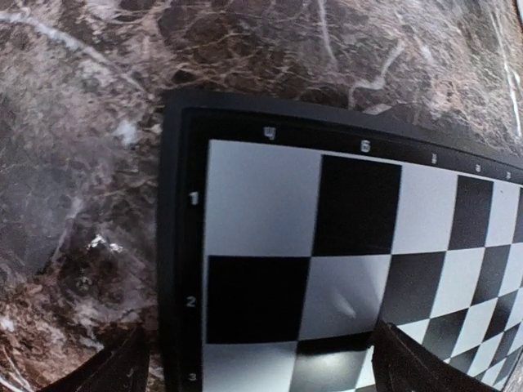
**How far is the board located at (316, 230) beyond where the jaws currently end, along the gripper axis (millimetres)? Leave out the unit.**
11

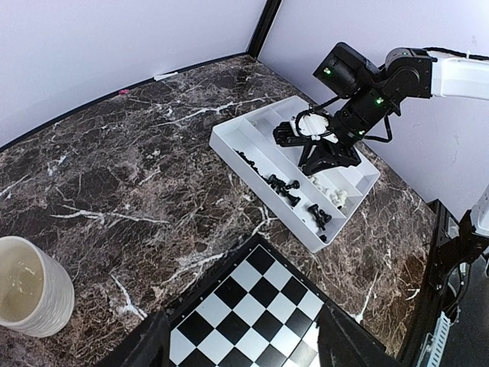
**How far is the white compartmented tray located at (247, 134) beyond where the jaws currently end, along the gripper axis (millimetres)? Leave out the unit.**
411

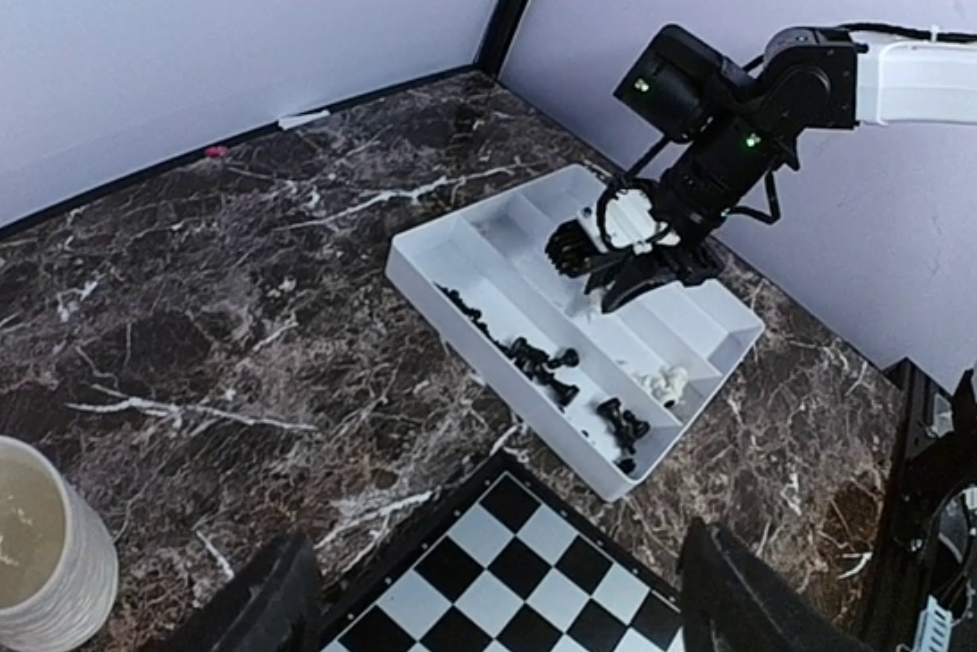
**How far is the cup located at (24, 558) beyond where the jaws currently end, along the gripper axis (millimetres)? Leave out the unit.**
83

